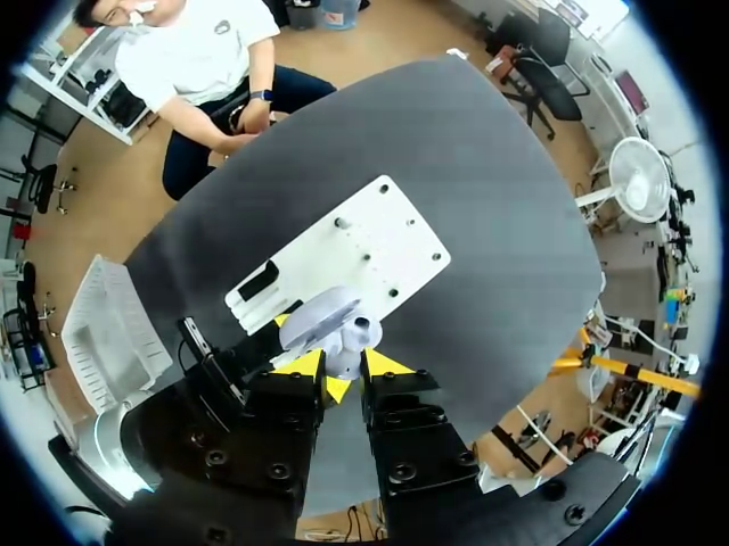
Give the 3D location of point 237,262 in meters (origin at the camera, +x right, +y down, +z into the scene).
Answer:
(-0.166, -0.005, 0.325)

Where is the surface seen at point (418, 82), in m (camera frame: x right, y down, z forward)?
(0.128, -0.351, 0.350)

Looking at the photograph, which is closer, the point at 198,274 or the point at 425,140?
the point at 198,274

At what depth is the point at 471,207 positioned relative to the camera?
13.43 inches

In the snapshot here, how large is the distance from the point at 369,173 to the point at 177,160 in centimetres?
67.0

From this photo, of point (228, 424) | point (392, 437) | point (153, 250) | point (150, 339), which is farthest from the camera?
point (153, 250)

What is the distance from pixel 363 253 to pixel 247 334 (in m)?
0.206

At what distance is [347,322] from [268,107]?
677mm

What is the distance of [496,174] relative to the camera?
0.347 m

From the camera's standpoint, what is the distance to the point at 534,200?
1.146ft

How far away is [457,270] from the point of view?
1.101 ft

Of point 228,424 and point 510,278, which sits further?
point 510,278

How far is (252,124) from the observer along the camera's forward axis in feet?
1.807

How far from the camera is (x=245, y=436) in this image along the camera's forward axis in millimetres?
57

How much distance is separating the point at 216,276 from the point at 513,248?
478 millimetres

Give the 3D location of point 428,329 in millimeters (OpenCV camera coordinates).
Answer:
(112, 93, 330)

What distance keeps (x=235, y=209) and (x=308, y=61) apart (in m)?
1.494

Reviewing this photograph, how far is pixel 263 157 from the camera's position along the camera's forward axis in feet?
1.094

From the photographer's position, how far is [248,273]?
1.067ft

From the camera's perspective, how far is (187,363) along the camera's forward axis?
0.314 meters

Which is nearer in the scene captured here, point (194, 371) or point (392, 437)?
point (392, 437)

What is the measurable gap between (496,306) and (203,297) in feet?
1.519

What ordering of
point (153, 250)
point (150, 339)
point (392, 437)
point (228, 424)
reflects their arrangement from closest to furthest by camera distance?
point (392, 437) → point (228, 424) → point (150, 339) → point (153, 250)
